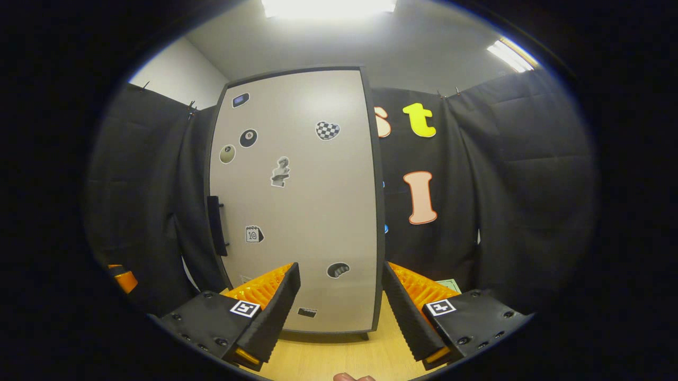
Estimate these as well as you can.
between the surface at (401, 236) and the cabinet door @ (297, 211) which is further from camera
surface at (401, 236)
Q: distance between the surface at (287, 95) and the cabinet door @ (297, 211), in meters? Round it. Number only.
0.29
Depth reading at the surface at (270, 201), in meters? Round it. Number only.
0.31
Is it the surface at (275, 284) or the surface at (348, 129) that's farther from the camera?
surface at (348, 129)
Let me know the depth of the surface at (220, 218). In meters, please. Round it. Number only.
0.27
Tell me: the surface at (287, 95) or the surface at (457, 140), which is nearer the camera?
surface at (287, 95)
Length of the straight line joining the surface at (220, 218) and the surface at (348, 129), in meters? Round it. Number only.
0.32
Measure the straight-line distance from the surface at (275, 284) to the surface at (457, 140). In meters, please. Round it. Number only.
0.99
